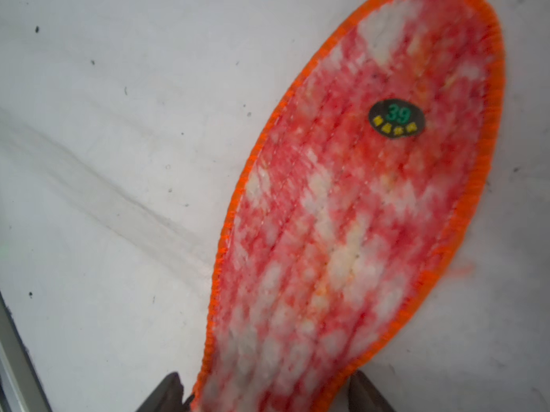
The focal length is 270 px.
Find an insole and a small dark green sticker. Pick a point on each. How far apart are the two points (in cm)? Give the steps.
Insole: at (357, 194), depth ≈ 8.7 cm
Small dark green sticker: at (396, 117), depth ≈ 8.5 cm
Gap in the image plane ≈ 2.6 cm
Depth gap = 8.7 - 8.5 = 0.2 cm
Total distance = √(gap in the image plane² + depth gap²) = √(2.6² + 0.2²) = 2.6 cm
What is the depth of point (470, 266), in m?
0.09
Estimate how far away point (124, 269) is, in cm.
12.6
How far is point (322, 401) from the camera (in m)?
0.09
